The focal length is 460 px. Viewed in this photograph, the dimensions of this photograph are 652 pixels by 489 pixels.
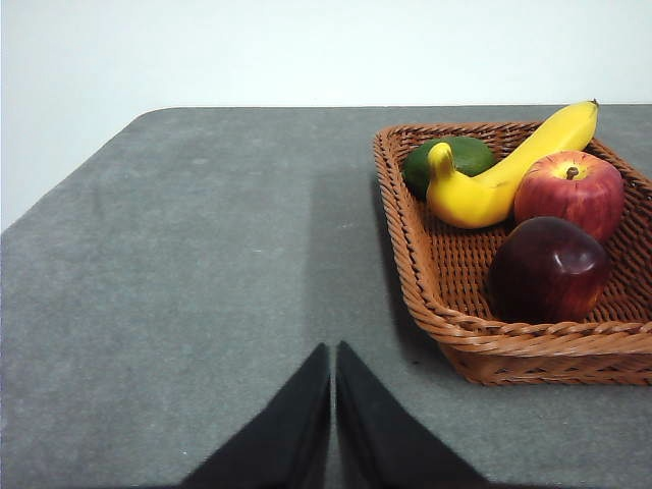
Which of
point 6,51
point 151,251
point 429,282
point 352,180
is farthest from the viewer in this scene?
point 6,51

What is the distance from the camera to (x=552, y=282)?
24.8cm

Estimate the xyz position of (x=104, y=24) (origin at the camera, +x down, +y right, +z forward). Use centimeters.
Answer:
(-30.0, -31.2, 63.3)

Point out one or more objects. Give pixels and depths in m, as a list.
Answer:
- apple [571,189]: 0.307 m
- banana [499,168]: 0.373 m
- plum [550,269]: 0.249 m
- basket [408,234]: 0.276 m

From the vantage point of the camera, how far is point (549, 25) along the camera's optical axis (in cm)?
64.4

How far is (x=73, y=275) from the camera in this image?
34.9 cm

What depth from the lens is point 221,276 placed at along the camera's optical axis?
0.35 m

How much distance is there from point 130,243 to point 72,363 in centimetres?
13.0

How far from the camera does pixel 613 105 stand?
0.70 m

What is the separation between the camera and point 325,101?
27.39 inches

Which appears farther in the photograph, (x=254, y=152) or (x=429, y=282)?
(x=254, y=152)

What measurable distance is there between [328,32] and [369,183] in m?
0.29

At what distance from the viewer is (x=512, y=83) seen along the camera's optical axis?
68.9 cm

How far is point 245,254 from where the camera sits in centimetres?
37.2

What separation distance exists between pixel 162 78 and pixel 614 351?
66.3 centimetres

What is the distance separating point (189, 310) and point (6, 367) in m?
0.11

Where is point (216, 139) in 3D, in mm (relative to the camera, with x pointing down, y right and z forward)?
(-137, -151, 596)

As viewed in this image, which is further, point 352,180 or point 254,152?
point 254,152
